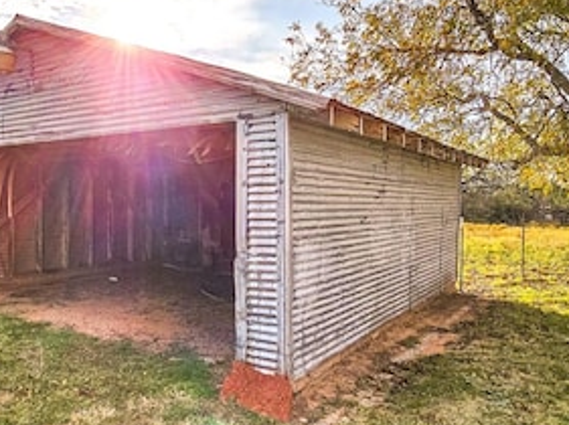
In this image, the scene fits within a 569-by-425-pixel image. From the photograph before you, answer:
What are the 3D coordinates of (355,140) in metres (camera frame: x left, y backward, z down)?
(-0.75, -6.93, -0.86)

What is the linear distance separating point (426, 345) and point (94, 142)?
6.38 metres

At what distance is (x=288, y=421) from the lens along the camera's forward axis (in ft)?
15.4

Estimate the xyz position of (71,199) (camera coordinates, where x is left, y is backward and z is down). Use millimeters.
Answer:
(4656, -11097, -296)

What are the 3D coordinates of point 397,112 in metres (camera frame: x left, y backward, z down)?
(-2.43, -13.79, -2.34)

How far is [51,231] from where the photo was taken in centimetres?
1070

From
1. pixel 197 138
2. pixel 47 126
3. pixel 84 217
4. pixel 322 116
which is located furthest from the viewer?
pixel 84 217

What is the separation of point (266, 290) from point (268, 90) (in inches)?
73.4

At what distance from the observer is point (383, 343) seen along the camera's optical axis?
7624mm

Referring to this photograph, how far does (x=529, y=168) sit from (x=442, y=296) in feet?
15.7

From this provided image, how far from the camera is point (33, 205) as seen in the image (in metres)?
10.2

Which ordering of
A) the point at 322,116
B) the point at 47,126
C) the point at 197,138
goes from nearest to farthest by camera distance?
the point at 322,116 → the point at 47,126 → the point at 197,138

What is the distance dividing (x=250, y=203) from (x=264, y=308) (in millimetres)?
1015

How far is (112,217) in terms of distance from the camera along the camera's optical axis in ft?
40.2

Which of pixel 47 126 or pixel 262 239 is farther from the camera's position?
pixel 47 126

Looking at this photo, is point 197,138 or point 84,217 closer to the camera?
point 197,138

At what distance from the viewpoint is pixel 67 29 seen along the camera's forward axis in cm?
633

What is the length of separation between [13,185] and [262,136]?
6.37 m

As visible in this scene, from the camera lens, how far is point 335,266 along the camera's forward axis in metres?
6.33

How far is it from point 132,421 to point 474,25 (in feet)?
38.6

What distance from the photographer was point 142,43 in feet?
19.5

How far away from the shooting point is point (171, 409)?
463 centimetres

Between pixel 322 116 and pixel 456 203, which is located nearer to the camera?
pixel 322 116
